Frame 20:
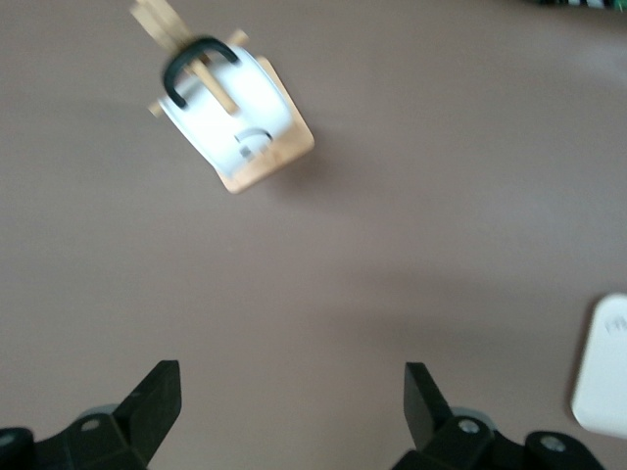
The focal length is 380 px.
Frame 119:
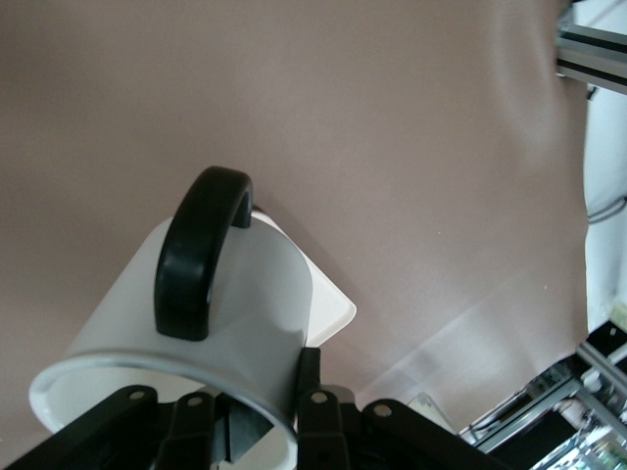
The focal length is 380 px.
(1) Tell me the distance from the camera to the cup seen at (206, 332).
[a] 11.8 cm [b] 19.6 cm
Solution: [a]
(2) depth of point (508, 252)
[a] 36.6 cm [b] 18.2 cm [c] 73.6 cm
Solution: [c]
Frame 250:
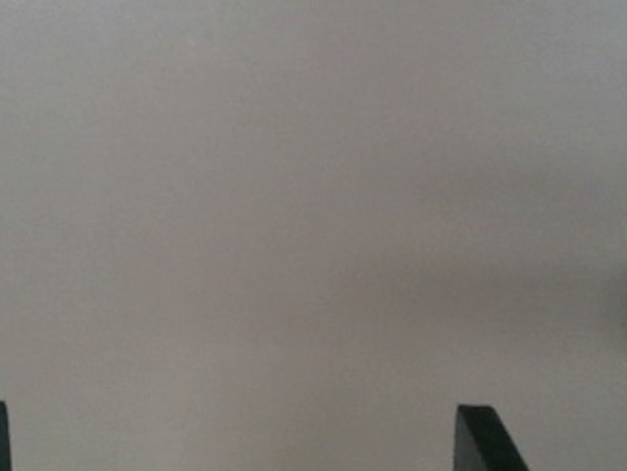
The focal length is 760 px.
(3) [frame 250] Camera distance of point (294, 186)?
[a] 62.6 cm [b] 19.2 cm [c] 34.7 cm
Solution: [a]
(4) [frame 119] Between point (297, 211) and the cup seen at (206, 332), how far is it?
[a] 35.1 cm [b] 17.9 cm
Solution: [a]
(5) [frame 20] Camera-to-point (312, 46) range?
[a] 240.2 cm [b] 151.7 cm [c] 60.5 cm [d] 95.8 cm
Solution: [c]
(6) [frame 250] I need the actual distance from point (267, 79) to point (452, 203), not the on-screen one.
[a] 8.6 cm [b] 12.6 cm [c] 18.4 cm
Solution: [c]
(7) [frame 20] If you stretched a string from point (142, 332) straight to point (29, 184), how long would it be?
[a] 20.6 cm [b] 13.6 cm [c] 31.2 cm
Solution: [c]
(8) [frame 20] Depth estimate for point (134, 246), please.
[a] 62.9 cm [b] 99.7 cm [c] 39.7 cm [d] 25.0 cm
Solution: [a]
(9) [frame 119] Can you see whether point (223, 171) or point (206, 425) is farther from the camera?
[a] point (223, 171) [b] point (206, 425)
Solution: [a]
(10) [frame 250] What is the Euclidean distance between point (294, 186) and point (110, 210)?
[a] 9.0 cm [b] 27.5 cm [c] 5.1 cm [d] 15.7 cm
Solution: [d]
